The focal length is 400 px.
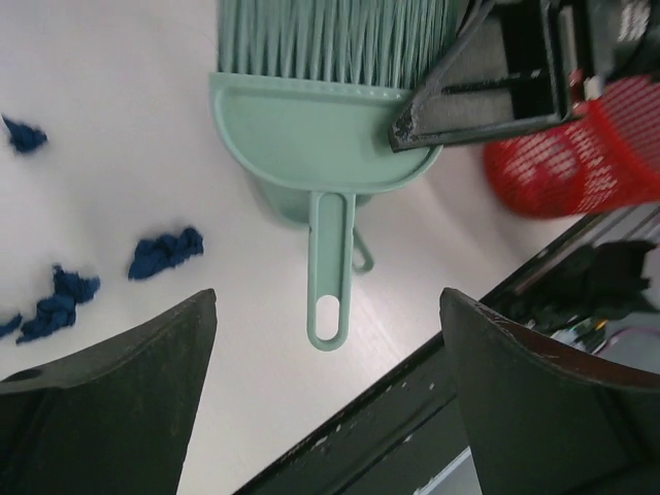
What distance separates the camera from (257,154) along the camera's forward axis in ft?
0.633

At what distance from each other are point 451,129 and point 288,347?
0.342 m

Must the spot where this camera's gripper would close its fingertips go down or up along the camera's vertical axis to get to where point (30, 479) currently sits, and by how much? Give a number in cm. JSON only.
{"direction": "down", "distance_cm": 1.7}

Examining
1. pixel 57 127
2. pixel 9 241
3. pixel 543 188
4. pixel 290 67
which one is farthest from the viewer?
pixel 543 188

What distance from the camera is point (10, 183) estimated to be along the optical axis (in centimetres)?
42.9

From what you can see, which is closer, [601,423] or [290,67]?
[601,423]

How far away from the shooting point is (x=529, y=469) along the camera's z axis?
3.25 inches

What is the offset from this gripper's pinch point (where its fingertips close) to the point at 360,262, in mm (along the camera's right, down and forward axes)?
(36, -3, 370)

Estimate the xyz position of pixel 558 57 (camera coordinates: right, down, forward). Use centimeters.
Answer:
(10.6, -9.1, 18.8)

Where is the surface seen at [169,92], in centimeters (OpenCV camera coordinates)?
(-20.4, -19.7, 49.8)

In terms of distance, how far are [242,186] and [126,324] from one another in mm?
205

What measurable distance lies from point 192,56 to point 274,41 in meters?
0.394

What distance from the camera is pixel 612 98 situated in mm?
587

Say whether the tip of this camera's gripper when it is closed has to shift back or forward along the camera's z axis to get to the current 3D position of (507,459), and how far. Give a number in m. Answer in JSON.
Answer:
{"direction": "back", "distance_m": 0.058}

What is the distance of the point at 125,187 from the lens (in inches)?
18.09

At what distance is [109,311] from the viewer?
42.8 centimetres

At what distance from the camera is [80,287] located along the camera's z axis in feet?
1.356

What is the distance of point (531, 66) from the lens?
19.3 centimetres

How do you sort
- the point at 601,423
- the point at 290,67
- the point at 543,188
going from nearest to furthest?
the point at 601,423 < the point at 290,67 < the point at 543,188

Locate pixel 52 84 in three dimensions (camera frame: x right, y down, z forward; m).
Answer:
(-0.327, -0.193, 0.463)

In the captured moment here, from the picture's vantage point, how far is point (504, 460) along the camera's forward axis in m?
0.094

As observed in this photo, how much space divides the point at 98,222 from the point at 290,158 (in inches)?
13.58

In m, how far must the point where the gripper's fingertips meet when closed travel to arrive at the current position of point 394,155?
0.092

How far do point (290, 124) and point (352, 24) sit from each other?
0.057 metres

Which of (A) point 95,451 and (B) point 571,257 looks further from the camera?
(B) point 571,257

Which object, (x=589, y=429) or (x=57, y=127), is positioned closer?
(x=589, y=429)

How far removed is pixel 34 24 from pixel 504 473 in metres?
0.633
